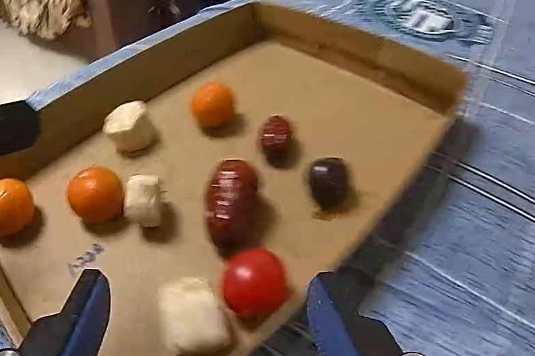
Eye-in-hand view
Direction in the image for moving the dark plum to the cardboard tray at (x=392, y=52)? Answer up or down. up
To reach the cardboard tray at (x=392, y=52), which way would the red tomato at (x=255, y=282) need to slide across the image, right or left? right
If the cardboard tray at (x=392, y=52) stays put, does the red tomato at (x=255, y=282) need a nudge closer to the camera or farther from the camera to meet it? farther
